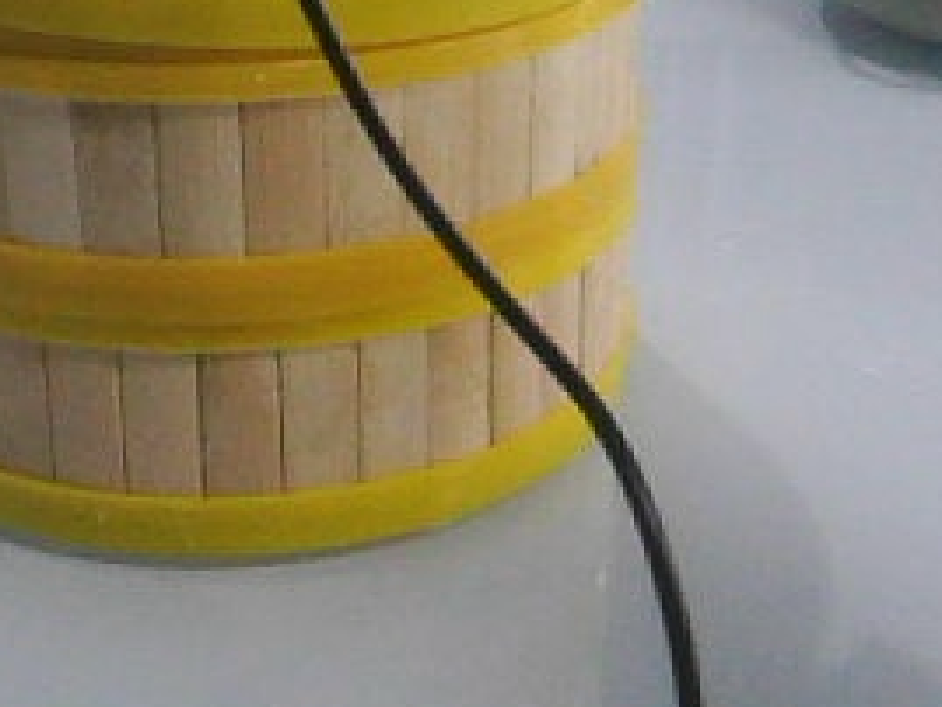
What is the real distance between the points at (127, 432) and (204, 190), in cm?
6.2
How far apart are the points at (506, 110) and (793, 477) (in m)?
0.13
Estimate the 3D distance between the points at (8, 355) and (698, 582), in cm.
16.7
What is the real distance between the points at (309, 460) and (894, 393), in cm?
18.1
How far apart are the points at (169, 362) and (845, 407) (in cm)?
19.7
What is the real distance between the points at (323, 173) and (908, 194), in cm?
30.8
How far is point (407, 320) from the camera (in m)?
0.39
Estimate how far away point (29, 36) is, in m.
0.36
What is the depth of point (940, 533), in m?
0.41
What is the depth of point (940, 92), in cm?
70.7
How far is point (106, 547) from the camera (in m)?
0.40
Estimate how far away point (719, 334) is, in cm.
51.0
